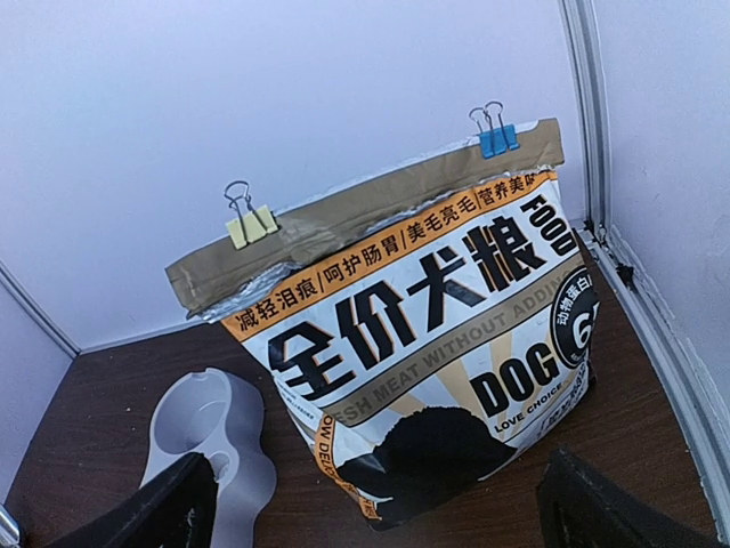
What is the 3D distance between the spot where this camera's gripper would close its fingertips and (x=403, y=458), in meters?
0.127

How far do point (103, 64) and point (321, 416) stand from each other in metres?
0.537

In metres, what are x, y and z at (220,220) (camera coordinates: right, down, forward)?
(-0.226, -0.076, 0.551)

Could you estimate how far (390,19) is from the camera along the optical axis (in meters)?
0.374

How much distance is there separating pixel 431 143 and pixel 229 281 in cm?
35.4

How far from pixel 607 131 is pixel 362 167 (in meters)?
0.326

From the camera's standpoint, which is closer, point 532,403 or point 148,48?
point 532,403

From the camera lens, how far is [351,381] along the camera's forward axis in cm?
20.0

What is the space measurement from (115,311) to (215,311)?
689 millimetres

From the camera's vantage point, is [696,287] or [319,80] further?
[319,80]

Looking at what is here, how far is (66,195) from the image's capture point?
1.730 ft

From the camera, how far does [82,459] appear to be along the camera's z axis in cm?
47.8

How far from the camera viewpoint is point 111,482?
16.74 inches

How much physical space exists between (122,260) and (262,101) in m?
0.411

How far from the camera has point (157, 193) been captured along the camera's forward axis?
525mm

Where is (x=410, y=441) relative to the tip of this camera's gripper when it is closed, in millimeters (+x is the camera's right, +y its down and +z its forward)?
(20, 41, 111)

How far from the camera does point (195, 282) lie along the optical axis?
0.185 metres

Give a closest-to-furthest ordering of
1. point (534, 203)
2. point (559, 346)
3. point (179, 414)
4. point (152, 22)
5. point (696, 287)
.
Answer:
point (559, 346)
point (534, 203)
point (696, 287)
point (152, 22)
point (179, 414)

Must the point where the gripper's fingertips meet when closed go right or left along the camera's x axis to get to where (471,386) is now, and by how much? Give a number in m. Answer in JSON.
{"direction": "right", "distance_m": 0.059}

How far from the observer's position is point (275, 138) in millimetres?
472

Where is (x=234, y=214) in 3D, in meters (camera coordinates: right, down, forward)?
(-0.199, -0.084, 0.539)

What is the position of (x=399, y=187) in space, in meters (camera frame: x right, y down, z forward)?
(0.016, -0.046, 0.210)

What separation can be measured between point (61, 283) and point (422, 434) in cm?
84.6

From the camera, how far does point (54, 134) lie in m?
0.456

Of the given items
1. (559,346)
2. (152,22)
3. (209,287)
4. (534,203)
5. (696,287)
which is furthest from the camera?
(152,22)

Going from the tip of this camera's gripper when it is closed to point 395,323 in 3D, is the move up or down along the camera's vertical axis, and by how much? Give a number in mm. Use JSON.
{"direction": "up", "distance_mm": 25}

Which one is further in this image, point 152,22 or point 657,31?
point 152,22
